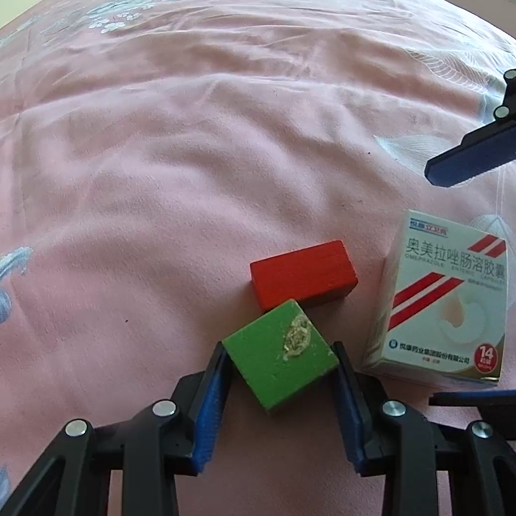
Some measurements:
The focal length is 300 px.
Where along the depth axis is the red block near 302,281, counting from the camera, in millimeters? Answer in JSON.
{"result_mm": 114}
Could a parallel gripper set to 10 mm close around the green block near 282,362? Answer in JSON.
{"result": false}
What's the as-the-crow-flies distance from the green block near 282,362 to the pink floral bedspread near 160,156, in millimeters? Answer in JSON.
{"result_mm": 129}
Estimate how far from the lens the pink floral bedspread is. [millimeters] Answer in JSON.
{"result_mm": 150}
